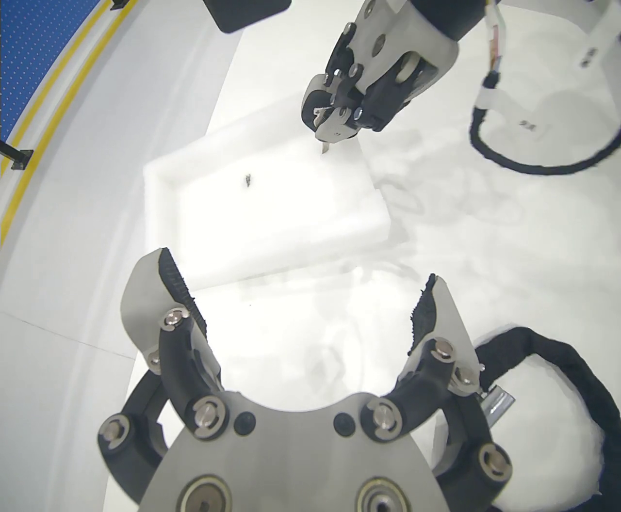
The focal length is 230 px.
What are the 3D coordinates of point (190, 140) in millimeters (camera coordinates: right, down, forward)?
(-539, -606, 1155)

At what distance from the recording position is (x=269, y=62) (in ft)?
1.181

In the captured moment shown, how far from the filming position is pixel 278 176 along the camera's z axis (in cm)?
28.8

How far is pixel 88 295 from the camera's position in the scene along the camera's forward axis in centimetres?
100.6

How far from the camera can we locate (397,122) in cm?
30.6

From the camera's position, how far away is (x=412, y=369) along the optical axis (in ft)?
0.262

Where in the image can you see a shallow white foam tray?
(368, 193)

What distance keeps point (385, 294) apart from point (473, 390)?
0.184 meters

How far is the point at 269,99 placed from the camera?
1.119 ft

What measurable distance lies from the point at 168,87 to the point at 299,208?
61.66 inches

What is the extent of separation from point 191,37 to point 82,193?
118.2cm

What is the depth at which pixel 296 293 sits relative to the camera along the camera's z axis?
26.6cm

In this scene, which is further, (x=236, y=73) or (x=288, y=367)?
(x=236, y=73)

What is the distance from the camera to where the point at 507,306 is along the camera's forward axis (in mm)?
235

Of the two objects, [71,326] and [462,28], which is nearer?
[462,28]

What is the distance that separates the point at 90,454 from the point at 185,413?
1.324 meters

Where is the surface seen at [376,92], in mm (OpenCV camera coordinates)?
(50, -104, 140)

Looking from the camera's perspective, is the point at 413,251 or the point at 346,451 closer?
the point at 346,451
